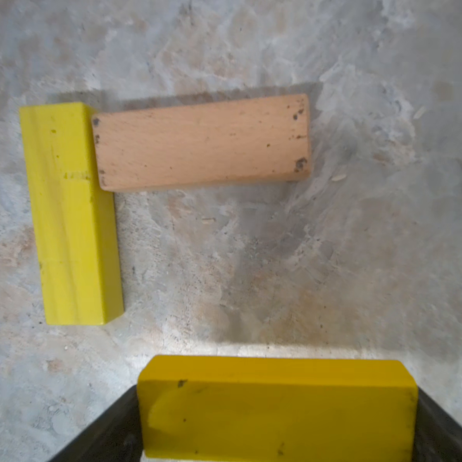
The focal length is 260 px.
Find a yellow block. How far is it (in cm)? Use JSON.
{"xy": [363, 401], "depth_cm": 6.9}
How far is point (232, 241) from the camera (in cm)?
12.6
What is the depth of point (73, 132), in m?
0.111
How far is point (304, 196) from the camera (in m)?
0.121
